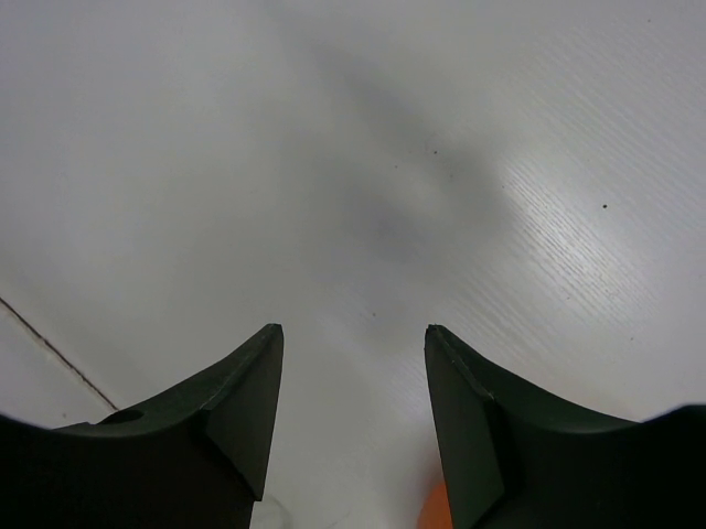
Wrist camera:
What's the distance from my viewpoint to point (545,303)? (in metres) 0.278
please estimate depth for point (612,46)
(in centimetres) 23.9
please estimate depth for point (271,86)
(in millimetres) 288
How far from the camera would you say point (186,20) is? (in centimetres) 29.2
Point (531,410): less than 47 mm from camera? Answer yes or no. no
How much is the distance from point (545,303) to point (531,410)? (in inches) 8.8
